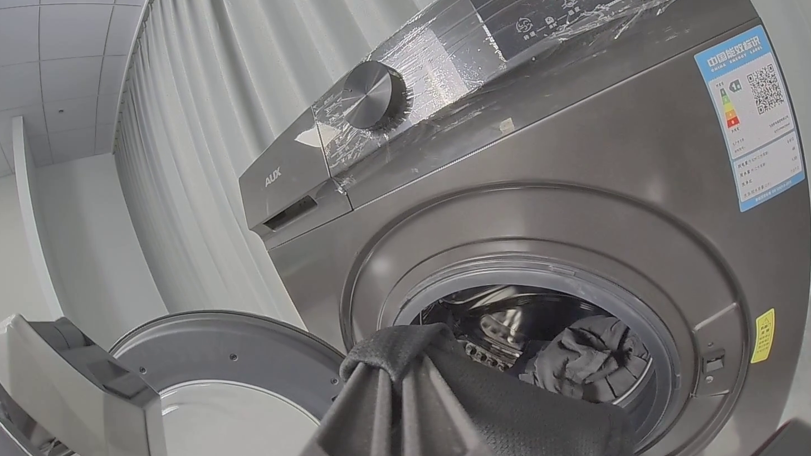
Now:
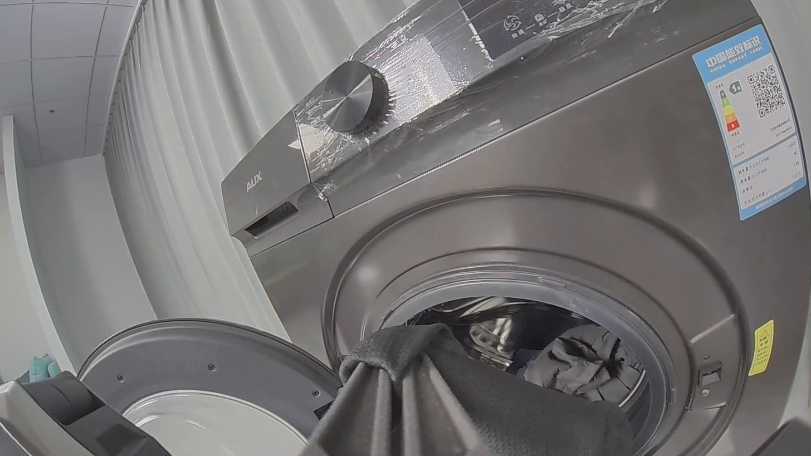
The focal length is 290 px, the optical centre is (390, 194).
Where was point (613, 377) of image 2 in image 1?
[621, 366]
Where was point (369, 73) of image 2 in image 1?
[387, 72]
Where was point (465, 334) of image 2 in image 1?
[476, 326]
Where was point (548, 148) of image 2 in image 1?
[558, 144]
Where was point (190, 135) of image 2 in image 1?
[201, 132]
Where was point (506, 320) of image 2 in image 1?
[516, 312]
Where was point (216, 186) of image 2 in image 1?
[230, 183]
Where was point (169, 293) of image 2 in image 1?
[181, 289]
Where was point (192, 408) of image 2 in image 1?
[213, 398]
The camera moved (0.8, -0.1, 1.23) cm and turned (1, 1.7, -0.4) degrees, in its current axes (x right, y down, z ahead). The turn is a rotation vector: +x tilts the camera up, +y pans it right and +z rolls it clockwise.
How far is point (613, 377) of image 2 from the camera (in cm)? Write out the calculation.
In image 1: (621, 366)
Lens distortion: too large to triangulate
Depth by eye ≈ 31.9 cm
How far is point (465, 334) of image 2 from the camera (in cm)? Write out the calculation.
In image 1: (476, 326)
Lens distortion: too large to triangulate
Depth by eye ≈ 60.7 cm
